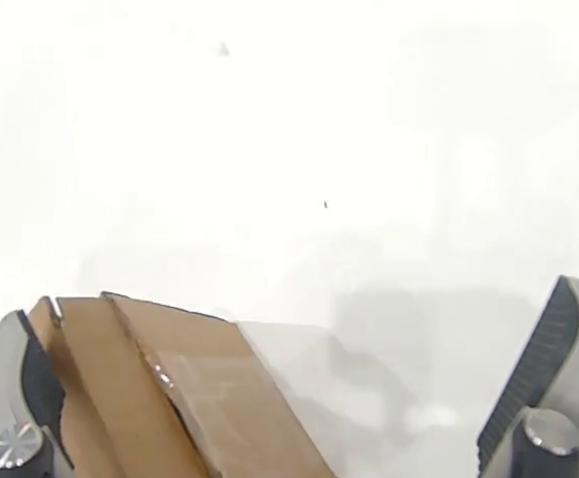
Compare the depth of the spot at 68,38 and the spot at 349,354; which is closer to the camera? Should be the spot at 349,354.
How much farther than the spot at 453,357 is the spot at 172,168 from the camera? Give it in centimetres. Estimated 7.4 centimetres.
So how far is the spot at 349,354 from the spot at 172,168? Give it in centimetres. My estimate is 13.0 centimetres.
Is it the spot at 249,323 or the spot at 58,27 that's farther from the camera? Farther: the spot at 58,27
How far is the spot at 453,357 to the spot at 177,217? Give it in centimetres. I get 14.0 centimetres.
Now find how far the spot at 58,27 is from the spot at 68,38. Give it in centimetres. It comes to 1.6 centimetres.
